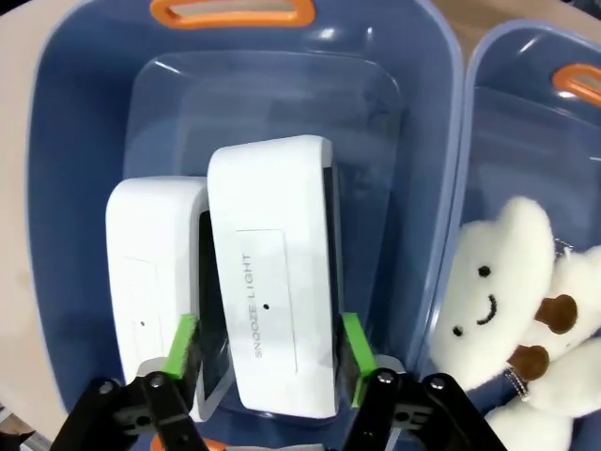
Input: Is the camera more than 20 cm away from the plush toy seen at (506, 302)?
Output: No
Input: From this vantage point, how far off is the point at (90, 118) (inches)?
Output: 6.9 in
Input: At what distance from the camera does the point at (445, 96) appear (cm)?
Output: 10.4 cm
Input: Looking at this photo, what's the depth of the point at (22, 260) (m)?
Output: 0.277 m
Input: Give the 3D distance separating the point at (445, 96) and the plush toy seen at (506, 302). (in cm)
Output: 9.2 cm
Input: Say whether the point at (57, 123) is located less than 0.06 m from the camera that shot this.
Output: No
